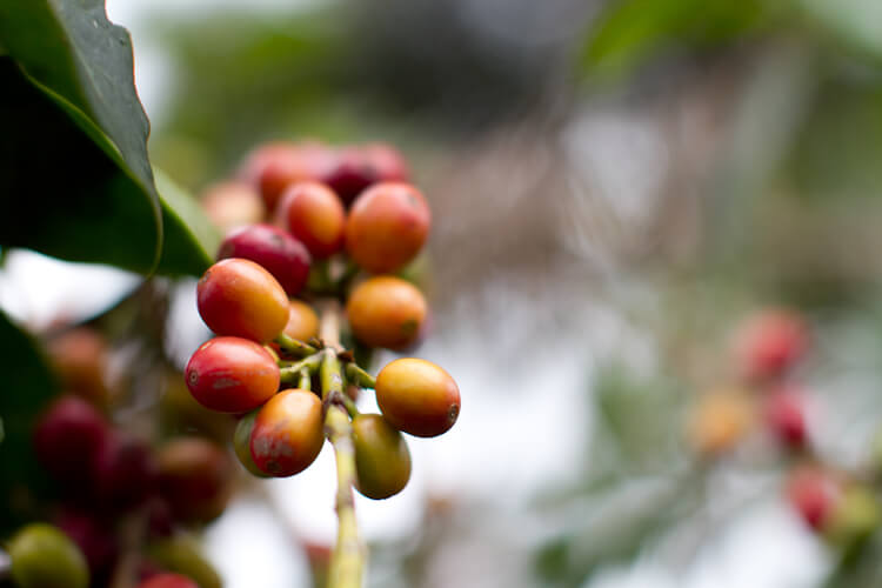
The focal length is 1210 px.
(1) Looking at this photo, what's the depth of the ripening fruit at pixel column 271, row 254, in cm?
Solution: About 20.8 centimeters.
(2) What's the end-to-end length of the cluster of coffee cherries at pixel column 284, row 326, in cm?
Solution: About 6.1 centimeters.
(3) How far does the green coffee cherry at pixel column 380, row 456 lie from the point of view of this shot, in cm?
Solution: About 18.3 centimeters.
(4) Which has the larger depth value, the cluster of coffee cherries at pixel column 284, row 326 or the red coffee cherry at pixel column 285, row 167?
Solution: The red coffee cherry.
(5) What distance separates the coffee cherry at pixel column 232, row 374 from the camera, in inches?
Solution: About 7.2 inches.
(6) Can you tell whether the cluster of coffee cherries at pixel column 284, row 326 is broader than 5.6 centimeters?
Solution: No.
